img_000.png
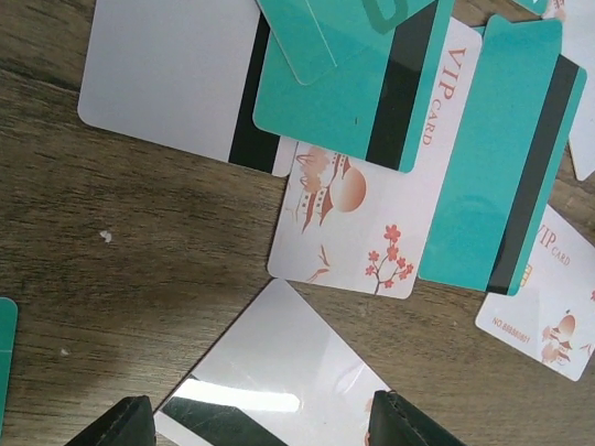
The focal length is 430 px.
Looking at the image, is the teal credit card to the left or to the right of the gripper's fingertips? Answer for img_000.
Right

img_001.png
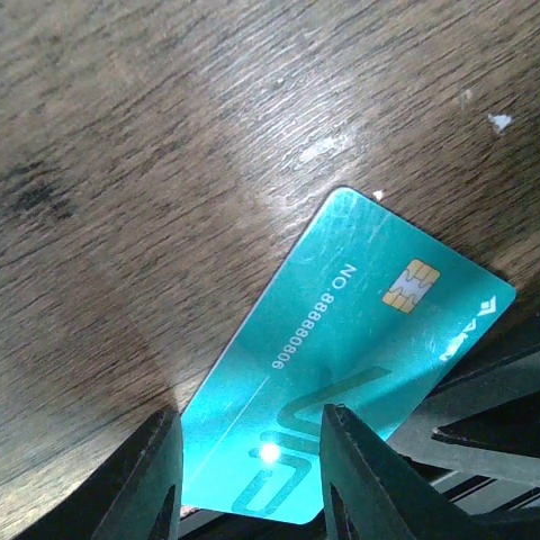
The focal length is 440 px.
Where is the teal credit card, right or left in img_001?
Right

